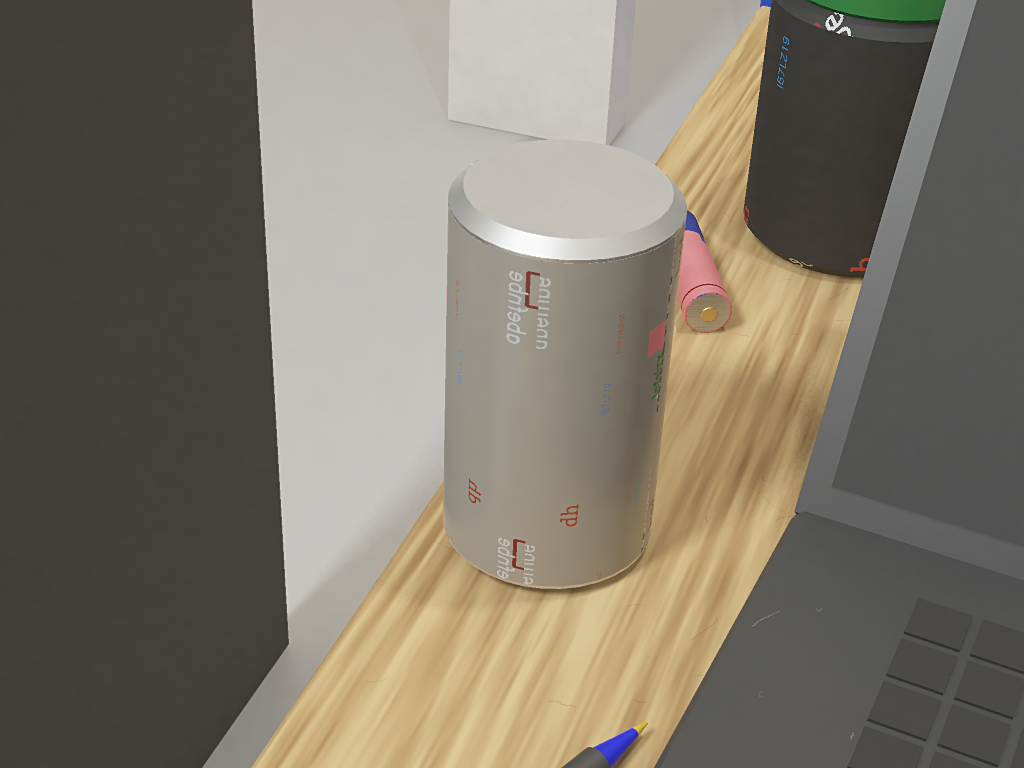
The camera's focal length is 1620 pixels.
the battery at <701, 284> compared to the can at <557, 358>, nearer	the can
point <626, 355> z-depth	444 millimeters
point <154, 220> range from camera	962 millimeters
